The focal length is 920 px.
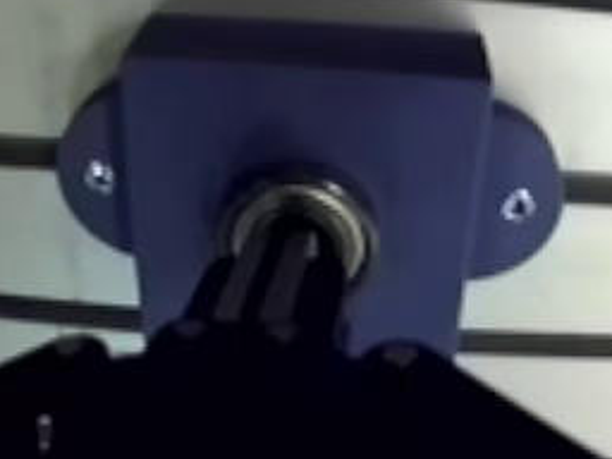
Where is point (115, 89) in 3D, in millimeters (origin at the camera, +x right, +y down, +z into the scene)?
(-43, -31, 202)

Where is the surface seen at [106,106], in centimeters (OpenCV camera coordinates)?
(-4.5, -2.7, 20.3)

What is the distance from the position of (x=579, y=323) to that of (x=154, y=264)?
11.2 centimetres

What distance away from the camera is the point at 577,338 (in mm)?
246

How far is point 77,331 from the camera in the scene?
0.254 m

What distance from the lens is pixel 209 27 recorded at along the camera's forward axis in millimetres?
192

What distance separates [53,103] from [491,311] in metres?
0.123

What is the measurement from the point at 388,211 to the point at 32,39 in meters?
0.092

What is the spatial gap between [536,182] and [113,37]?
0.335ft

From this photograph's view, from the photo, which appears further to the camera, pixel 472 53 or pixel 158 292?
pixel 158 292

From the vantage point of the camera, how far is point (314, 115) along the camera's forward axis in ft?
0.600

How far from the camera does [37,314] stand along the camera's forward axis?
0.831ft

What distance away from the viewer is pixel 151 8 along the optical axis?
7.83 inches

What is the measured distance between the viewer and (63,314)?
252 mm

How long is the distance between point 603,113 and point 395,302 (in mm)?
65

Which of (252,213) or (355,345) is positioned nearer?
(252,213)

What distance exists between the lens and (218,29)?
192mm

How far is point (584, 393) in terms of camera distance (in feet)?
0.821

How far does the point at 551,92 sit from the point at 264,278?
0.277 ft

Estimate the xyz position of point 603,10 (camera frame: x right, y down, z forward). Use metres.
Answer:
(0.065, -0.048, 0.190)
